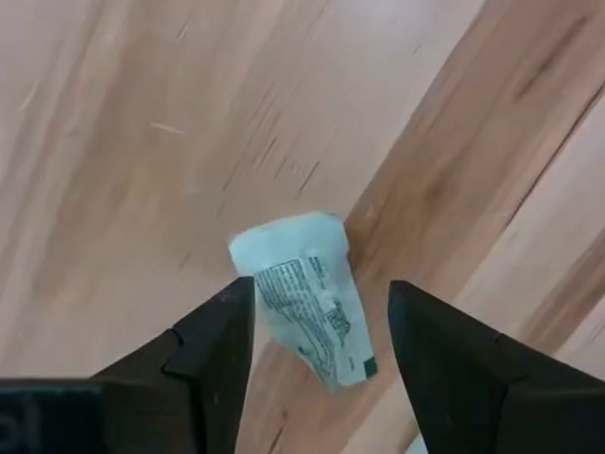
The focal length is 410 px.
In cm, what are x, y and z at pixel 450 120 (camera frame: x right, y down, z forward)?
(4.3, -3.1, 11.9)

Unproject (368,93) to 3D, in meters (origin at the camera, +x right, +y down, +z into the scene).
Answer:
(0.018, -0.037, 0.115)

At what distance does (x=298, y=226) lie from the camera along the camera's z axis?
11.8 centimetres

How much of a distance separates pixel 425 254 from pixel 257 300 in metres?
0.055

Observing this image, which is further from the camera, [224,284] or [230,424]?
[224,284]

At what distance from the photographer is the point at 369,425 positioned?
14.7 centimetres

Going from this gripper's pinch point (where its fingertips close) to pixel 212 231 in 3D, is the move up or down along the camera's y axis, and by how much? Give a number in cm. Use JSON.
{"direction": "up", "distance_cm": 1.9}

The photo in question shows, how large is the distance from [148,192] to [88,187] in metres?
0.016

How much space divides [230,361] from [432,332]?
4.0cm

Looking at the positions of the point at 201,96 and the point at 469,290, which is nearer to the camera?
the point at 201,96

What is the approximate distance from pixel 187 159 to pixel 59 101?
3.6 cm

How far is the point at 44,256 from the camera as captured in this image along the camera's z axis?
117 mm

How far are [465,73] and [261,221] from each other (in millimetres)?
72

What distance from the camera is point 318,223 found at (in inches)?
4.62

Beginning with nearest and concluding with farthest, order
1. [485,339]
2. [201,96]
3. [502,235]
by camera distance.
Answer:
[485,339]
[201,96]
[502,235]

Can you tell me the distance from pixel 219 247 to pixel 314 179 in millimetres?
35

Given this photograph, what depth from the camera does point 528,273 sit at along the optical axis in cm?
13.6

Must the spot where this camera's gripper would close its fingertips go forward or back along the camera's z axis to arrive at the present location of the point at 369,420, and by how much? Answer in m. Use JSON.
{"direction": "forward", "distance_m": 0.037}

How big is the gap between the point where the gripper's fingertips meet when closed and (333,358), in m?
0.026

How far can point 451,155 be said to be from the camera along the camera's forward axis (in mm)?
122

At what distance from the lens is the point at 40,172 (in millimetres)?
111

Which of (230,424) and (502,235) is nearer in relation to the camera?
(230,424)

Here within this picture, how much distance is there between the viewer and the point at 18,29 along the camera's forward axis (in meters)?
0.101

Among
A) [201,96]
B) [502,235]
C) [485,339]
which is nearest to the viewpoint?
[485,339]

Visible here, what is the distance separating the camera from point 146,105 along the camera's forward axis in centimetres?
10.9

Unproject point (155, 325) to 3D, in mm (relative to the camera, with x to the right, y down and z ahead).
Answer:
(-47, 31, 127)

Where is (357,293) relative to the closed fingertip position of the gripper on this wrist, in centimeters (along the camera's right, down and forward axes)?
(1.0, 0.1, 2.0)
